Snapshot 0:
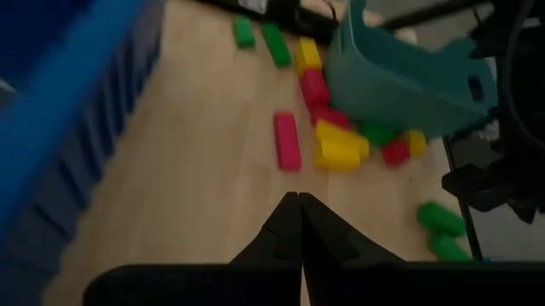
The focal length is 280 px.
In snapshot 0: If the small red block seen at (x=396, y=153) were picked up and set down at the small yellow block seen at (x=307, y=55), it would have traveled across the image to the left.
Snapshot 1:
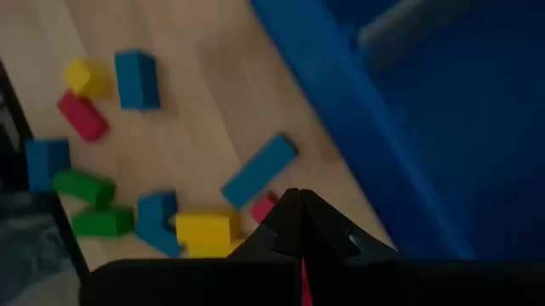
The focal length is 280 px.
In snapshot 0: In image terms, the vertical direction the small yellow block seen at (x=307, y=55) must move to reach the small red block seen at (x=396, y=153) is down.
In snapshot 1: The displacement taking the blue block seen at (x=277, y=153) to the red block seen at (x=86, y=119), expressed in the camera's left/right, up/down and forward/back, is 0.222 metres to the left, 0.040 metres up and 0.038 metres forward.
